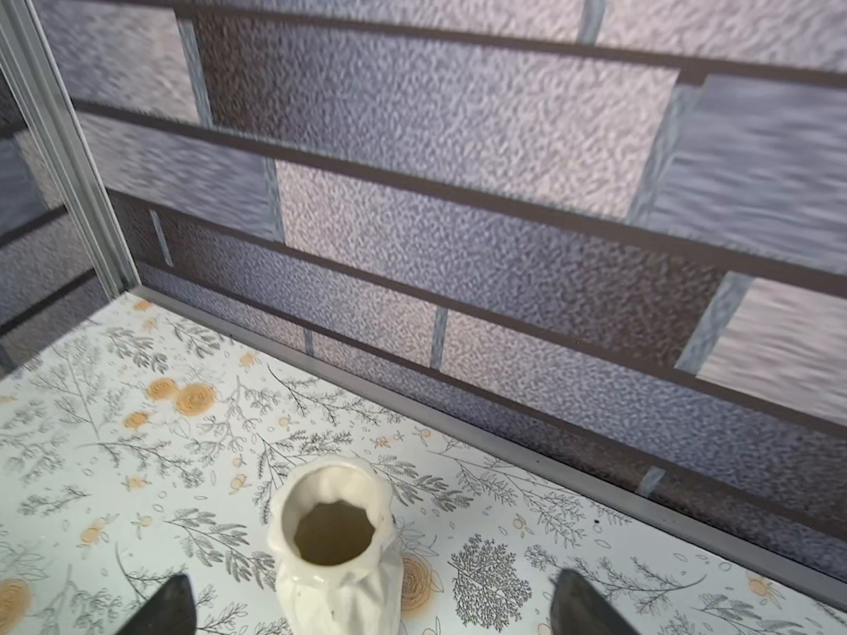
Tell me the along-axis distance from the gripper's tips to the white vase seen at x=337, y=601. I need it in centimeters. 6.6
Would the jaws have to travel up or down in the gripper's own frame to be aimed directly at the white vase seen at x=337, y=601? down
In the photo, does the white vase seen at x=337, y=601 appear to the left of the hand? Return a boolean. True
